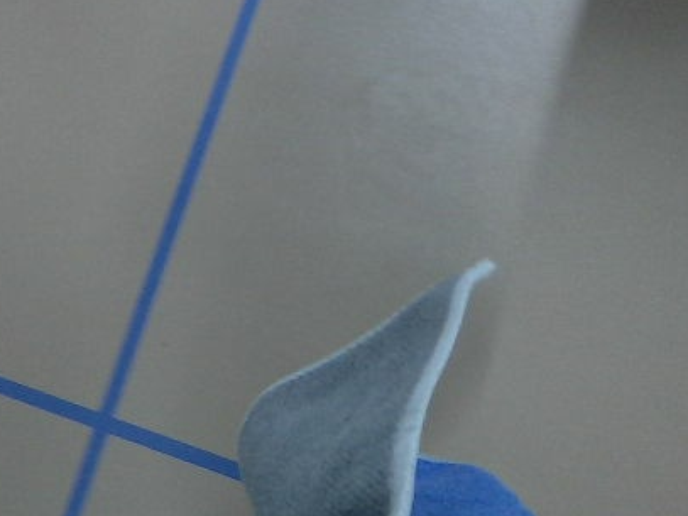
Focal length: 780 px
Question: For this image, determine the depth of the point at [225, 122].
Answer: From the viewpoint of this photo, the point at [225, 122] is 19.8 inches away.

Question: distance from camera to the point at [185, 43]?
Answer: The distance from the camera to the point at [185, 43] is 20.1 inches.

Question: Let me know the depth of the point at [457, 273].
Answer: In camera coordinates, the point at [457, 273] has a depth of 19.5 inches.

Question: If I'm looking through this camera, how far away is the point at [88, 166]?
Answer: The point at [88, 166] is at a depth of 19.6 inches.

